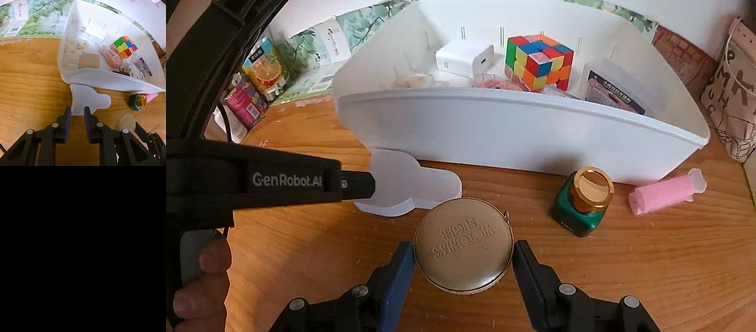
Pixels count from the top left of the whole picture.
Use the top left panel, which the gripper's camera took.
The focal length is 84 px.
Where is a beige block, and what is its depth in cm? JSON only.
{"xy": [89, 61], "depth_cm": 12.3}
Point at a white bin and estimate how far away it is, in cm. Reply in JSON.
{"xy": [104, 79], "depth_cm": 11.5}
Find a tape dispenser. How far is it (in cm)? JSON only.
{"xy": [112, 58], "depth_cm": 19.1}
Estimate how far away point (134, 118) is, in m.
0.124
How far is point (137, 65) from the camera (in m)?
0.214
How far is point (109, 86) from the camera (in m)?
0.155
